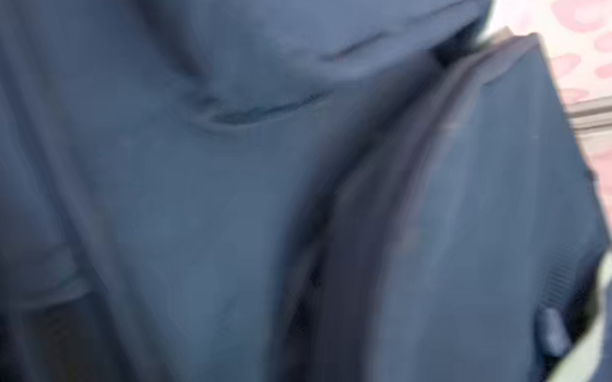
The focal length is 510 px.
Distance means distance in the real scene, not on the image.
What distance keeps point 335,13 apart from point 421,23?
0.045 metres

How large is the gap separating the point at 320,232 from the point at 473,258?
51mm

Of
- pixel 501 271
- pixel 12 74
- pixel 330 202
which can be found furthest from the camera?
pixel 501 271

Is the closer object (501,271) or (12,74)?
(12,74)

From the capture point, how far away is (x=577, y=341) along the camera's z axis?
8.24 inches

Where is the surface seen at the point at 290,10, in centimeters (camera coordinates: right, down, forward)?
(-0.4, -3.4, 10.7)

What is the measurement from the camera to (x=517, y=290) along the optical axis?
0.181 metres

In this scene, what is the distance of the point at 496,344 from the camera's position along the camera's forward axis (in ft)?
0.529

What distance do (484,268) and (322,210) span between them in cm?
5.8

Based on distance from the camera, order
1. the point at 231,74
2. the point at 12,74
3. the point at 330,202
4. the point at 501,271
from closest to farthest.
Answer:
the point at 12,74 → the point at 231,74 → the point at 330,202 → the point at 501,271

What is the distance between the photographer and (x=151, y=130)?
0.079 m

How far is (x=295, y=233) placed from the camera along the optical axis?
4.38 inches

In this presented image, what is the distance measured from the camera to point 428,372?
128 mm

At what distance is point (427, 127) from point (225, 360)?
0.258 ft

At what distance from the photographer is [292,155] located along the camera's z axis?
0.363 feet

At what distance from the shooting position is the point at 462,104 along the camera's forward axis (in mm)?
157

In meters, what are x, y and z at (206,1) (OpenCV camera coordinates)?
(-0.016, -0.029, 0.082)

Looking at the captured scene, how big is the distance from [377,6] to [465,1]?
0.197 ft

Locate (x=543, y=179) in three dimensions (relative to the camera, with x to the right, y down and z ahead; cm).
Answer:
(7.5, -0.4, 21.3)

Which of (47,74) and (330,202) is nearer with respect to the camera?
(47,74)

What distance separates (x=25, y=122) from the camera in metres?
0.064

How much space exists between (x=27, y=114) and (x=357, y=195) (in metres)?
0.078

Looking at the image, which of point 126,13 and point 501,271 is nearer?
point 126,13
